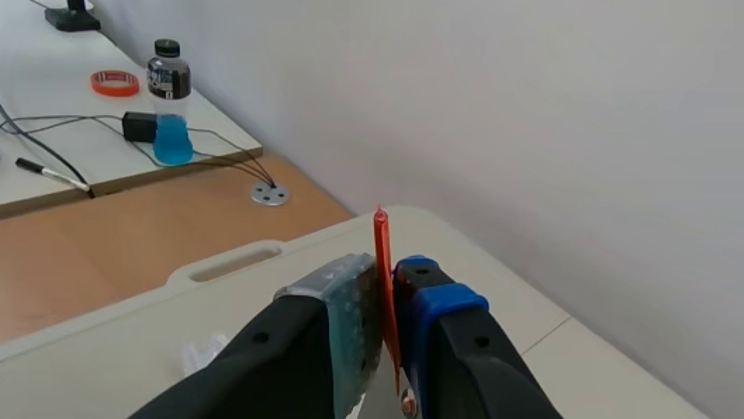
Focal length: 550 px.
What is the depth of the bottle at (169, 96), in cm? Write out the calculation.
Real size ≈ 22.7 cm
Edges: (168, 39), (172, 164)
Apparent size = √((172 - 168)² + (164 - 39)²) = 125 px
Depth = focal length · real size / apparent size = 550 · 22.7 / 125 = 99.9 cm
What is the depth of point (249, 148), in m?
1.14
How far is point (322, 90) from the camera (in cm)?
100.5
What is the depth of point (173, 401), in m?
0.07
